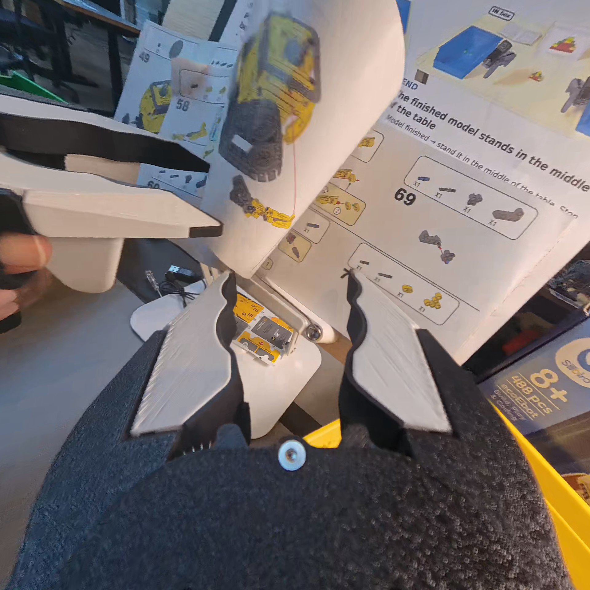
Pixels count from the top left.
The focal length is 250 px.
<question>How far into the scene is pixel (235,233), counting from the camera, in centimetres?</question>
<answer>Relative to the camera, pixel (235,233) sits at a depth of 13.2 cm.</answer>
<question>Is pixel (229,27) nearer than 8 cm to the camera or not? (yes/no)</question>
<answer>No.</answer>
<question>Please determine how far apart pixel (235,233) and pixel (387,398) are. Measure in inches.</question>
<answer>From pixel (235,233) to pixel (387,398) it is 4.2 in.</answer>
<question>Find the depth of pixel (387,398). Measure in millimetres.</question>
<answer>Pixel (387,398) has a depth from the camera of 67 mm.</answer>
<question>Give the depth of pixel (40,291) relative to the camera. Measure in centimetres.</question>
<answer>The z-distance from the camera to pixel (40,291) is 14.7 cm.</answer>
